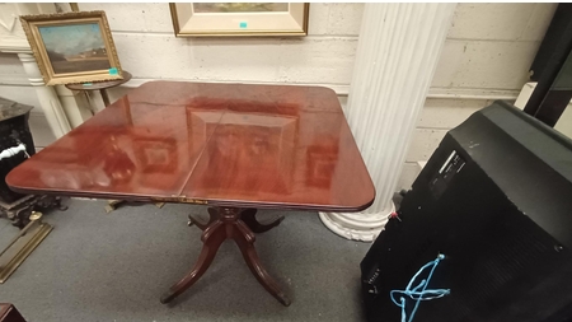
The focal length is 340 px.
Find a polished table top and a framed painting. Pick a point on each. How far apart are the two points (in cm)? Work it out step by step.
Polished table top: pixel (210, 150), depth ≈ 99.0 cm
Framed painting: pixel (239, 18), depth ≈ 140.8 cm
Difference across the image ≈ 59.3 cm
Depth difference = 140.8 − 99.0 = 41.8 cm
Distance = √(difference across the image² + depth difference²) = √(59.3² + 41.8²) = 72.6 cm
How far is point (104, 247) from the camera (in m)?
1.536
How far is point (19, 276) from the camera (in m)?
1.408
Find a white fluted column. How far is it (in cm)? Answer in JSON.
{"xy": [389, 99], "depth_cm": 125.0}
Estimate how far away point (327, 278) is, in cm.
139.6
